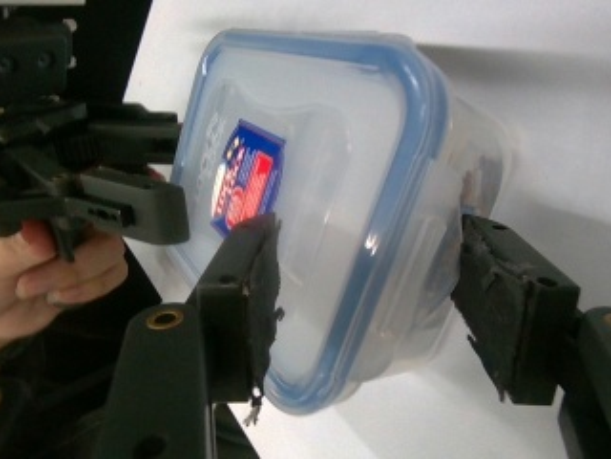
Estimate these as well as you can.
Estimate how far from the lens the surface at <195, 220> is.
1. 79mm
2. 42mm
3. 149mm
3
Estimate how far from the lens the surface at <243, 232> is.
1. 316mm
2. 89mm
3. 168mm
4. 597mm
2
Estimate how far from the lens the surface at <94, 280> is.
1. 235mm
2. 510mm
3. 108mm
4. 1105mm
1
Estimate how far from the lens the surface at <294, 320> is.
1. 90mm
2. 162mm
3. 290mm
1
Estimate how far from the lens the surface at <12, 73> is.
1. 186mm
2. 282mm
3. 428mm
1
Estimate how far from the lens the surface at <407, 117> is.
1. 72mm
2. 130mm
1
